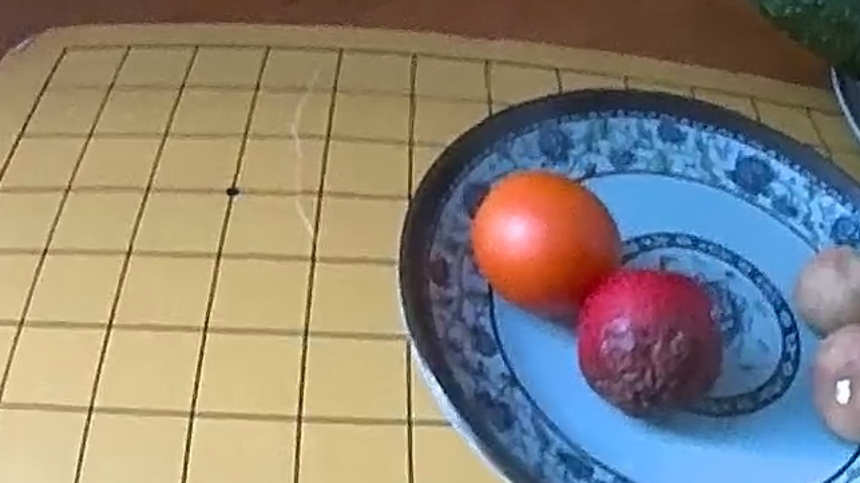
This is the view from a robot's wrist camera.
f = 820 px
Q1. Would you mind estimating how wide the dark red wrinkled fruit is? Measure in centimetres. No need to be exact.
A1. 3

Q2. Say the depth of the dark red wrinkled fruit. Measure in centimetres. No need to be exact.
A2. 16

